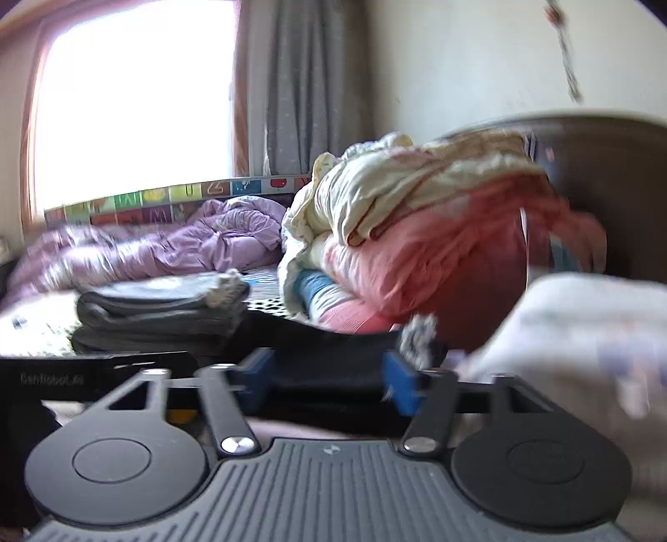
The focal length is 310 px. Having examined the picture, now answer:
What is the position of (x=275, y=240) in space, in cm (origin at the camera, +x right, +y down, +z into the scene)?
(-23.5, -17.6, 130.5)

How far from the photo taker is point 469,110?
3.169ft

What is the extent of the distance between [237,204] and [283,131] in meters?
0.508

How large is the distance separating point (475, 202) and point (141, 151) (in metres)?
1.776

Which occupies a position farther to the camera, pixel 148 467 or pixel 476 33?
pixel 476 33

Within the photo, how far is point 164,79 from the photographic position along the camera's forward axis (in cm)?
136.0

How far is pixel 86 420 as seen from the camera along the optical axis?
51 millimetres

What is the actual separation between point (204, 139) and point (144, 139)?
0.379 meters

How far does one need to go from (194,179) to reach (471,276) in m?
1.642

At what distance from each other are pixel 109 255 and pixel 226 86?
1167 mm

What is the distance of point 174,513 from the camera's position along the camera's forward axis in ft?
0.113

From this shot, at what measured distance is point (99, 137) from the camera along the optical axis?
1.315 metres

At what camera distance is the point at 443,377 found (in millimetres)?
88

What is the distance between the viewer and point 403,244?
0.428 meters

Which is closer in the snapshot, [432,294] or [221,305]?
[221,305]

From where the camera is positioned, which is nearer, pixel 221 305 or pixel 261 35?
pixel 221 305

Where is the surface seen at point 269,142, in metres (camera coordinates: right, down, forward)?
(-0.336, -0.766, 1.573)

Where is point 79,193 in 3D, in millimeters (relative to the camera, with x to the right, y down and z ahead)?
(-1496, -524, 1342)

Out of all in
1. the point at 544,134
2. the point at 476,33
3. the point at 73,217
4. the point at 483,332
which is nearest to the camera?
the point at 483,332

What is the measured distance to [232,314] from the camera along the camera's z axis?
315mm

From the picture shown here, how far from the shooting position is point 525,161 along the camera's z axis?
1.510 feet

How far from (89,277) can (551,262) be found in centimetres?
158.2

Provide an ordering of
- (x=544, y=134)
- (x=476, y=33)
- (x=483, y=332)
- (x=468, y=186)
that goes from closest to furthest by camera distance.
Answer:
(x=483, y=332)
(x=468, y=186)
(x=544, y=134)
(x=476, y=33)
